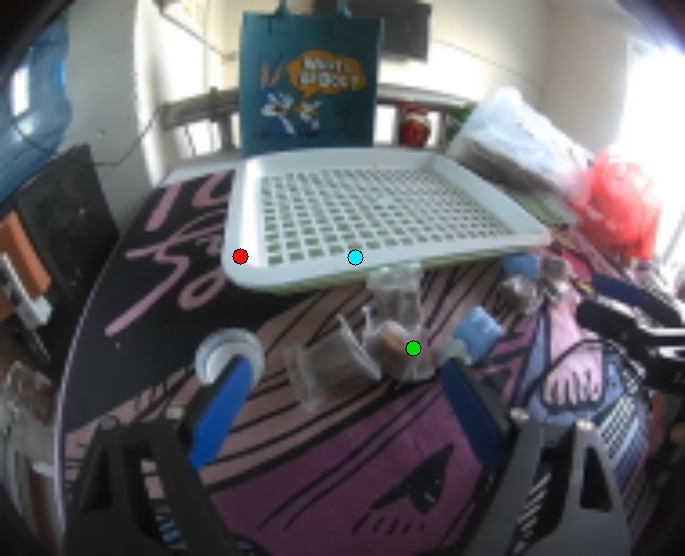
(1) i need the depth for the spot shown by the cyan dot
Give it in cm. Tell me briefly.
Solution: About 16.0 centimeters from the camera.
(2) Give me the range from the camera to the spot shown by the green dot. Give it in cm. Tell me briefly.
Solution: Looks like 12.8 centimeters.
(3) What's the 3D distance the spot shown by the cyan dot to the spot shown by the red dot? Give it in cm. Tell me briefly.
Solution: 7.2 centimeters
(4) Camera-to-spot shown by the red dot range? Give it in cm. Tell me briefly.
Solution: Around 15.7 centimeters.
